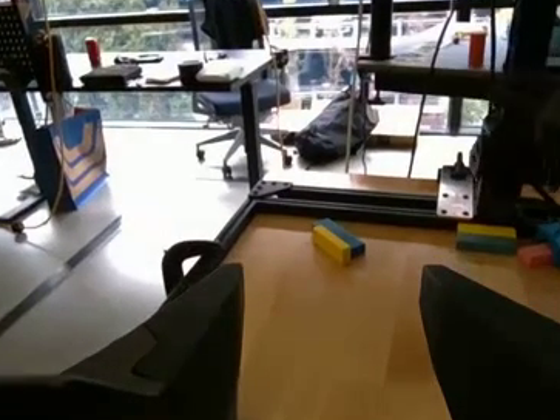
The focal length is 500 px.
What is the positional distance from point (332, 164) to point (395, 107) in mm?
636

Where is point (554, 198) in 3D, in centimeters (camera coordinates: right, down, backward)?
(41.9, -1.8, -76.3)

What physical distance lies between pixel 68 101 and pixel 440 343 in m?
3.224

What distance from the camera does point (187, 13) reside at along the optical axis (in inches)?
134.57

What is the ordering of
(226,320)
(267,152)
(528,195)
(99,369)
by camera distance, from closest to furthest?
(99,369), (226,320), (528,195), (267,152)

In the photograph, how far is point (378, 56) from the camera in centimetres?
110.4

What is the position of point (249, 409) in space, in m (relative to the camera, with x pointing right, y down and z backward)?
(-0.029, 0.186, -0.465)

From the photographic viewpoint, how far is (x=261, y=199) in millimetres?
816

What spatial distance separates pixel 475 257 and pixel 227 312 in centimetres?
63.5

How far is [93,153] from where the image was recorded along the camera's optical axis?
3.036 metres

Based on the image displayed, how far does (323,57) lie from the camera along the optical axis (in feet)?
11.220

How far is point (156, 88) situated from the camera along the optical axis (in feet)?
6.831

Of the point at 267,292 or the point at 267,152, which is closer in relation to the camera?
the point at 267,292

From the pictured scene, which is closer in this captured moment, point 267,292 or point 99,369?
point 99,369

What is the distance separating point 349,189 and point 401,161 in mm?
2309

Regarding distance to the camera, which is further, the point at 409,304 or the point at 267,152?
the point at 267,152

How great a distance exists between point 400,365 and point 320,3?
10.429ft

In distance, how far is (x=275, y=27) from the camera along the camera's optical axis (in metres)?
3.398

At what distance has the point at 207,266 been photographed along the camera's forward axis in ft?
2.184

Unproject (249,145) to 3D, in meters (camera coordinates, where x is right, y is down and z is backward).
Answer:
(-0.159, -0.329, -2.566)

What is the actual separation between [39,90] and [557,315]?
227.8cm

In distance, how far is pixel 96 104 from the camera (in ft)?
11.627

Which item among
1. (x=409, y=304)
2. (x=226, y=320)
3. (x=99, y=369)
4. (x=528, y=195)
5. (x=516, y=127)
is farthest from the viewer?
(x=528, y=195)
